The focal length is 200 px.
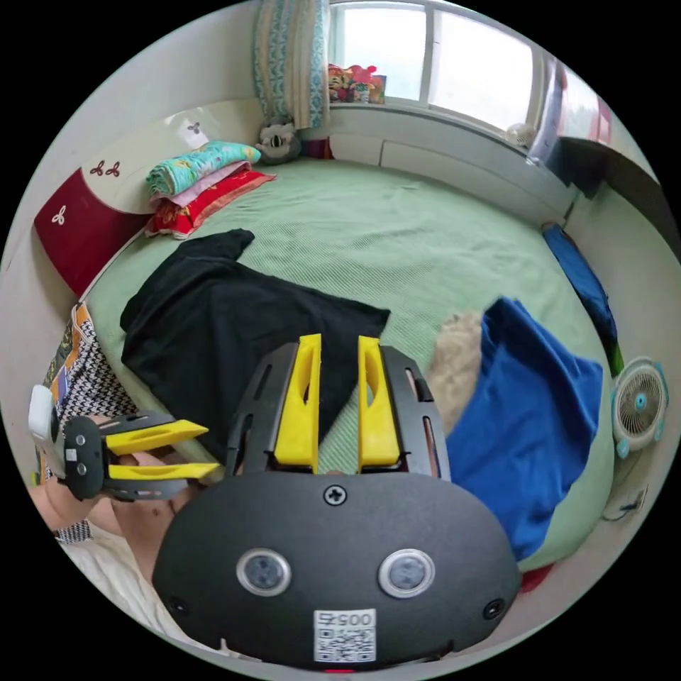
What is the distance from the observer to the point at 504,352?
18.6 centimetres

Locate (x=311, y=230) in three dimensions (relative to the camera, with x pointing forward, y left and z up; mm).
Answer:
(552, 100, 351)

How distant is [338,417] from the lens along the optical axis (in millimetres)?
301

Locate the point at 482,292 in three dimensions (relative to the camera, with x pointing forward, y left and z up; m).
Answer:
(0.440, -0.370, 0.137)

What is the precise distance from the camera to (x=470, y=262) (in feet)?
1.664

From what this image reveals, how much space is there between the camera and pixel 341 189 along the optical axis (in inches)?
30.37

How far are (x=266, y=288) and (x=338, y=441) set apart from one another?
35.6cm

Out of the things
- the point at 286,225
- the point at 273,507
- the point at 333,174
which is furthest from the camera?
the point at 333,174

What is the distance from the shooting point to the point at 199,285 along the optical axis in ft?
1.334

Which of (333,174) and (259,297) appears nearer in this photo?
(259,297)

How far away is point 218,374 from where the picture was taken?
329mm

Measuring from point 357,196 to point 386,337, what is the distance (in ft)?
2.362

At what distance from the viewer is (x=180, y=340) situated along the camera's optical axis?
0.359 meters

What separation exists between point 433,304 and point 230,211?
35.87 inches

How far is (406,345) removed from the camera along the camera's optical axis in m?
0.360

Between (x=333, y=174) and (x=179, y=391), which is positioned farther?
(x=333, y=174)

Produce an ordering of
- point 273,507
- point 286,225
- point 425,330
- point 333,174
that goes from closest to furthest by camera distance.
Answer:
point 273,507
point 425,330
point 286,225
point 333,174

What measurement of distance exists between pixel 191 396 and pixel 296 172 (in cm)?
133.1

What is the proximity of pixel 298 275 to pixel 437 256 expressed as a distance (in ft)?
1.297

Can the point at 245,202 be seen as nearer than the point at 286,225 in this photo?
No

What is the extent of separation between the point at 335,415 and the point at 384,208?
0.761 meters

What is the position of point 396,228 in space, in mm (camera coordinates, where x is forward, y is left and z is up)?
(578, -177, 381)

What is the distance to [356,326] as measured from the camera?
0.377 metres
